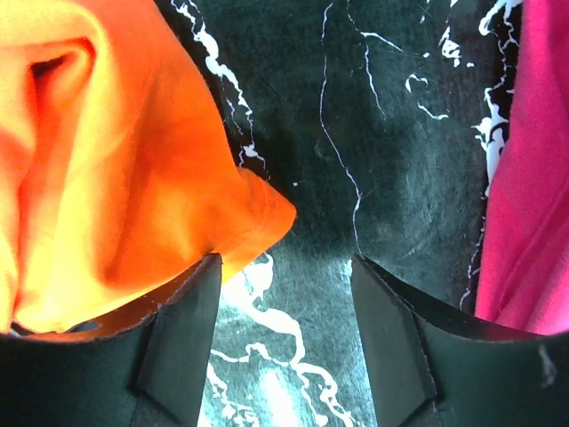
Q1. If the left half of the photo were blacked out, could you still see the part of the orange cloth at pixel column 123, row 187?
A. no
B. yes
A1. A.

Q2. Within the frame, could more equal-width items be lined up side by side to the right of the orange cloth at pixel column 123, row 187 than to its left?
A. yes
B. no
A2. A.

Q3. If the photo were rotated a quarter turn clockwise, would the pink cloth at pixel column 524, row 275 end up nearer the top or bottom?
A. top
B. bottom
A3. B.

